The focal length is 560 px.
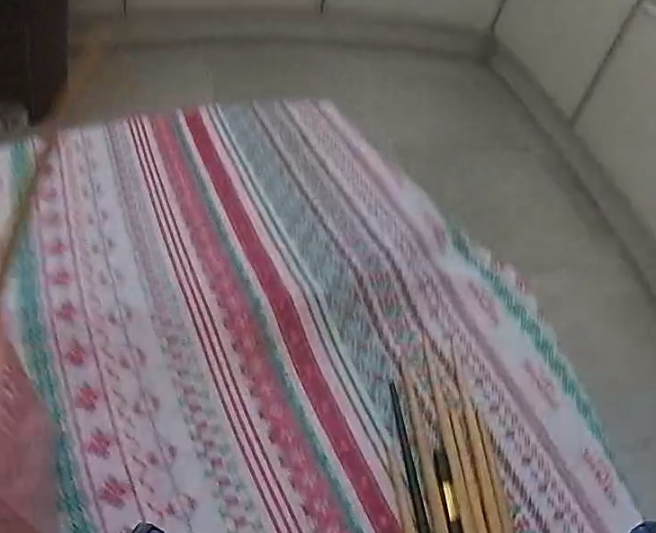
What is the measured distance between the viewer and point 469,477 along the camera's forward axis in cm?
28.3

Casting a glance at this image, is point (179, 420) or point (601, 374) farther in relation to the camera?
point (601, 374)

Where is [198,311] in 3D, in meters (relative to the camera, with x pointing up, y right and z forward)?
(-0.025, -0.077, 0.325)

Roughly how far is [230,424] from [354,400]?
72mm

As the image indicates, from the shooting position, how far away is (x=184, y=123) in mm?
448

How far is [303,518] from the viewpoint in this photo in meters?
0.26

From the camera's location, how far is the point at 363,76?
1.09 metres

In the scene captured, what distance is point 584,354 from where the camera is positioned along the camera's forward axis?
708 mm

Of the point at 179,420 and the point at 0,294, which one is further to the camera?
the point at 0,294

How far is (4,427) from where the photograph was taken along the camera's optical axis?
17.1cm

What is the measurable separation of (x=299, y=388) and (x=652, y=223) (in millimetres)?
725

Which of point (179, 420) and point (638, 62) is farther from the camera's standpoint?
point (638, 62)

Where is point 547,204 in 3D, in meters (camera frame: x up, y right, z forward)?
(0.119, 0.378, 0.920)

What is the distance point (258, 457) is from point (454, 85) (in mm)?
1050

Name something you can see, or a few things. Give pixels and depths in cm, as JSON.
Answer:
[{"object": "cloth", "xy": [238, 363], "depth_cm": 30.9}]

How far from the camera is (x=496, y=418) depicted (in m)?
0.32

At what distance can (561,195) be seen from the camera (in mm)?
950

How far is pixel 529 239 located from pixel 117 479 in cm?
74.7
